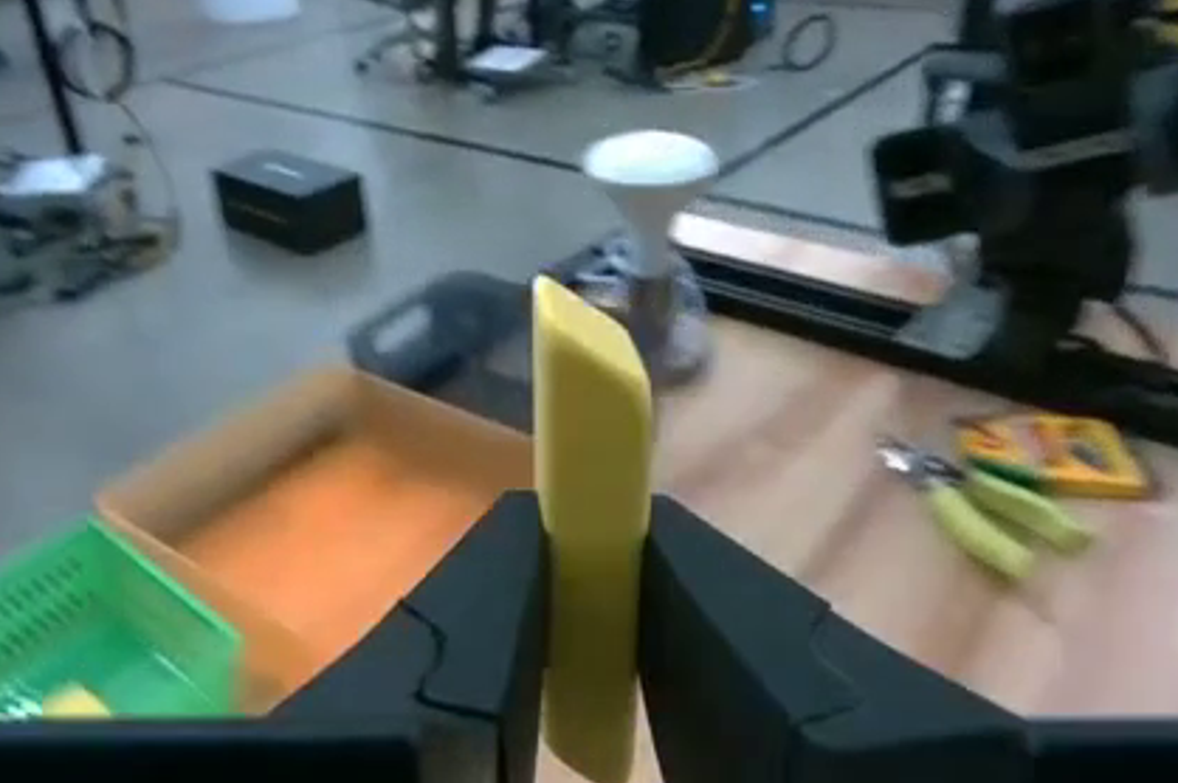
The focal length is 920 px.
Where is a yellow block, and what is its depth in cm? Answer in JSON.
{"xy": [587, 519], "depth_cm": 9.4}
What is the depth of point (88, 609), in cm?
50.9
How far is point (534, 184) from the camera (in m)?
3.32
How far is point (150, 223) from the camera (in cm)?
300.3
